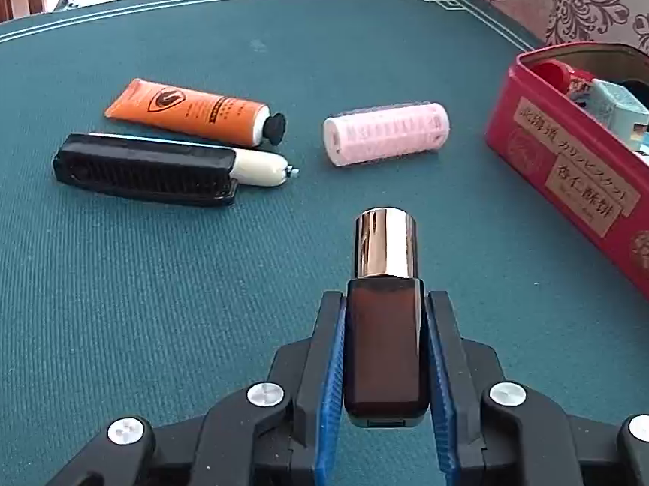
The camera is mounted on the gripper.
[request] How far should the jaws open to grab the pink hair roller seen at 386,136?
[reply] 0.029 meters
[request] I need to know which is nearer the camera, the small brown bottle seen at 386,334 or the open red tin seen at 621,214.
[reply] the small brown bottle
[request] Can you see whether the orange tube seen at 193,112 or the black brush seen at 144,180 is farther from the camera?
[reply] the orange tube
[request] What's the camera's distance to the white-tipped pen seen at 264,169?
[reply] 0.224 meters
